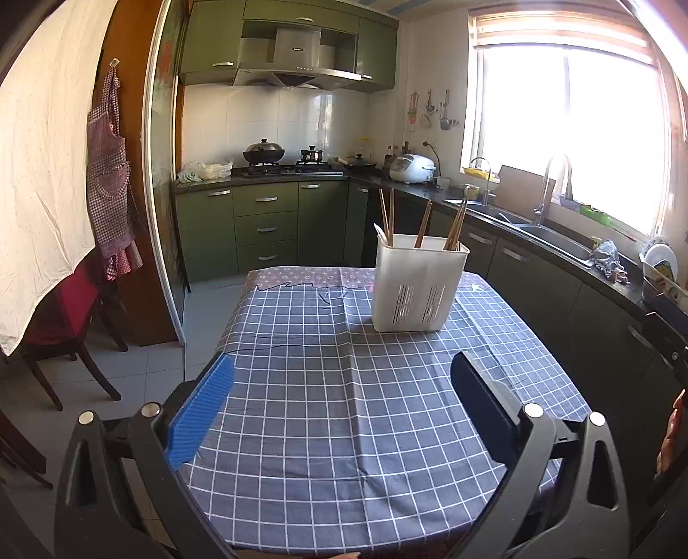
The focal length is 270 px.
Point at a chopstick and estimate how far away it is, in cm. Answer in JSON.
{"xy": [426, 216], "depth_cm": 41.2}
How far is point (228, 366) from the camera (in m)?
0.107
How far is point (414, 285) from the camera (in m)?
0.405
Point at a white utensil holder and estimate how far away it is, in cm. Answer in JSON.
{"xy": [416, 282], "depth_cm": 40.2}
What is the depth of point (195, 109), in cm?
156.4
